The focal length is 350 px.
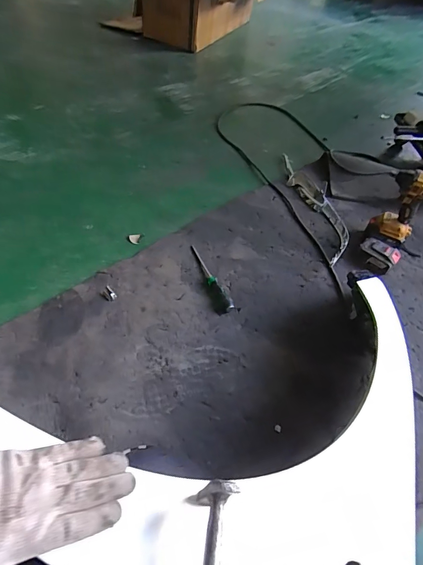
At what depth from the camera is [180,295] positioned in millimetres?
965

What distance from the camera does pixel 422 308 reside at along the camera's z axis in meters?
1.005

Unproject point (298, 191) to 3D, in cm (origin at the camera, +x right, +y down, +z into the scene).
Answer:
(32.2, -33.7, 131.0)

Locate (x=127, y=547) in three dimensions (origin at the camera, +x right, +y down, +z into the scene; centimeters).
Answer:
(-8.2, 25.9, 34.7)

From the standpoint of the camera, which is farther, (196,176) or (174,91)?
(174,91)

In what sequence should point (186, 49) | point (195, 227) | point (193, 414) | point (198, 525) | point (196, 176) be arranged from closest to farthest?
point (198, 525), point (193, 414), point (195, 227), point (196, 176), point (186, 49)

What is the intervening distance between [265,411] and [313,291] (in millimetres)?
388

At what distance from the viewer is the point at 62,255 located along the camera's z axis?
1044mm

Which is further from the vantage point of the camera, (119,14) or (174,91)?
(119,14)

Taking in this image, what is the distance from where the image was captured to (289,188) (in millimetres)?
1308

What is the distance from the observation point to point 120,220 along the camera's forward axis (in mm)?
1136

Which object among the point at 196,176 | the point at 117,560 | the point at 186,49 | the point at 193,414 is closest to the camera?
the point at 117,560

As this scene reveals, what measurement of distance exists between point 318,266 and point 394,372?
0.404 metres

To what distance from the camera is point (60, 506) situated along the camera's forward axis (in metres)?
0.325

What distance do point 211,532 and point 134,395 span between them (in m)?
0.469

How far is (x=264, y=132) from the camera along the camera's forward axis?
154.9cm

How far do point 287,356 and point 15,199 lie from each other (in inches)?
38.50

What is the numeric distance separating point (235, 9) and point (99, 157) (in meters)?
1.599

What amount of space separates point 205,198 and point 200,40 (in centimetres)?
149.3

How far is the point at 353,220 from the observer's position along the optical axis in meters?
1.228

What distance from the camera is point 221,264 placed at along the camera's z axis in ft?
3.439

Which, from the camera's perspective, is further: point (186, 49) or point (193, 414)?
point (186, 49)

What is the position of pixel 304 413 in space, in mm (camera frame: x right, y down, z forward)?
(201, 284, 770)
